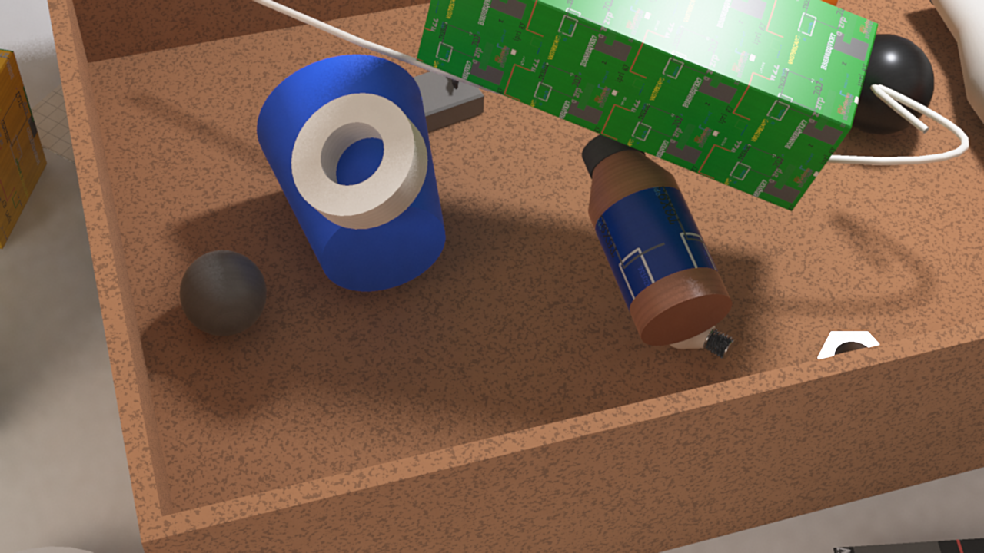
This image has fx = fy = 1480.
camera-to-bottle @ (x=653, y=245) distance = 70.0 cm
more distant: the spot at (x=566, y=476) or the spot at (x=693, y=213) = the spot at (x=693, y=213)
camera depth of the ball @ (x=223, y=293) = 71.7 cm
